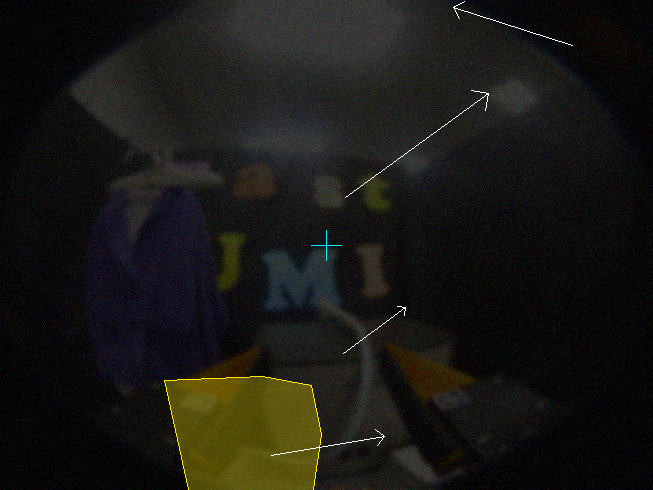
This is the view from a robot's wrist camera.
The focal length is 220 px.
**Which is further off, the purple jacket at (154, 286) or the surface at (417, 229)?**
The surface at (417, 229) is deeper.

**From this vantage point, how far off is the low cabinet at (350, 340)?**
Close to 20.2 inches.

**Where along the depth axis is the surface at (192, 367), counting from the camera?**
About 13.4 inches from the camera.

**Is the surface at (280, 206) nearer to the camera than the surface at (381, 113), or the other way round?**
Looks like the surface at (280, 206).

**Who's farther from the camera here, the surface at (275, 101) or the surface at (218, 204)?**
The surface at (275, 101) is farther.

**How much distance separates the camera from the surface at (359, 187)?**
The depth is 48.8 inches.

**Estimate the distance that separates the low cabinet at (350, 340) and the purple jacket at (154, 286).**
It's about 18.9 inches.

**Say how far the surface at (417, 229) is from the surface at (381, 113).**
approx 98.5 inches

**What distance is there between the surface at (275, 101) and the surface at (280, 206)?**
About 95.5 inches, straight-line.

